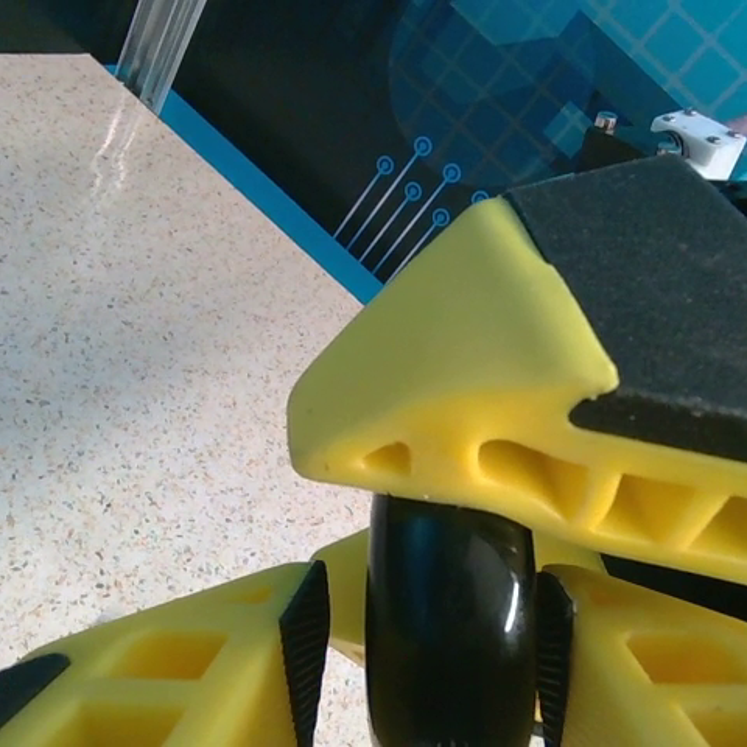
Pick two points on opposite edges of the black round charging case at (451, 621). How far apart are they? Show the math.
Physical size ~ 2.2 cm
Endpoints: (364, 620), (536, 623)
Size in the image = sqrt((536 - 364)**2 + (623 - 620)**2) = 172 px
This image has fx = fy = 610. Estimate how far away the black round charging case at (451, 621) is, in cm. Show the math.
Depth = focal length * physical size / size in the image = 610 * 2.2 / 172 = 7.8 cm
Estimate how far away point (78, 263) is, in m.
0.404
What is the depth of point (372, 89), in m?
0.555
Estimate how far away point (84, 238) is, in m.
0.420
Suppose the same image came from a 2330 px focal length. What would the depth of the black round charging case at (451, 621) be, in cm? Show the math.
Depth = focal length * physical size / size in the image = 2330 * 2.2 / 172 = 29.8 cm
